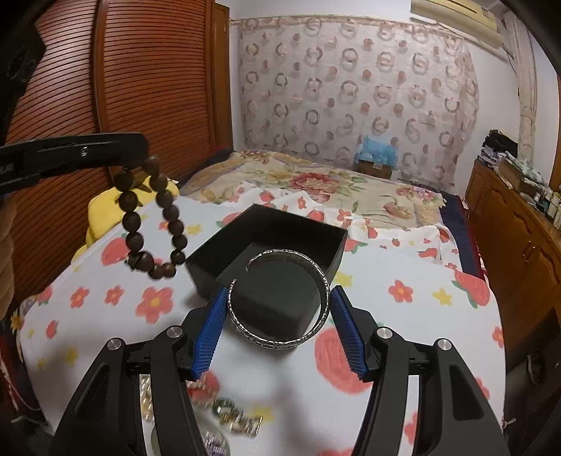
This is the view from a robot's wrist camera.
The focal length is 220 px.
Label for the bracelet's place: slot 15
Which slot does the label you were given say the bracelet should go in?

The bracelet should go in slot 15.

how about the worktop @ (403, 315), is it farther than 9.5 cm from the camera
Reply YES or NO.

YES

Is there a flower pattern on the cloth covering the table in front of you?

Yes, there is.

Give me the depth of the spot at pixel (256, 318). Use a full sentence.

The spot at pixel (256, 318) is at a depth of 18.1 cm.

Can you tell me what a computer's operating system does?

It manages the computer's hardware and lets other programs run on it.

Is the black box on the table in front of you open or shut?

The black box is open.

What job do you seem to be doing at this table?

I seem to be putting jewellery into, or taking it out of, a black box.

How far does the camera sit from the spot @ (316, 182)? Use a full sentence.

Relative to the camera, the spot @ (316, 182) sits at a depth of 113.8 cm.

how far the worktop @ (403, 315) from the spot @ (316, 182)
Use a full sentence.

The worktop @ (403, 315) and the spot @ (316, 182) are 101.2 cm apart.

